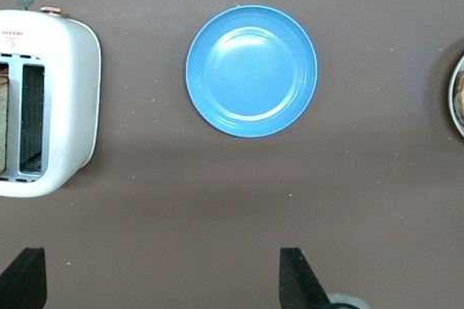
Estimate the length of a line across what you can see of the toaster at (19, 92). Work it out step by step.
True size ~ 22.3 cm
Opposite edges: (14, 197), (24, 7)
Apparent size = sqrt((24 - 14)**2 + (197 - 7)**2) = 190 px
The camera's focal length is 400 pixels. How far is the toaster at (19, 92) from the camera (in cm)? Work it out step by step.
Depth = focal length * true size / apparent size = 400 * 22.3 / 190 = 46.9 cm
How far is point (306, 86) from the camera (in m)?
0.605
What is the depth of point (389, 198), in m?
0.651
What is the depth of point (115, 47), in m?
0.612
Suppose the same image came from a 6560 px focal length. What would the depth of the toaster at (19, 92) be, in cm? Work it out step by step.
Depth = focal length * true size / apparent size = 6560 * 22.3 / 190 = 769.9 cm
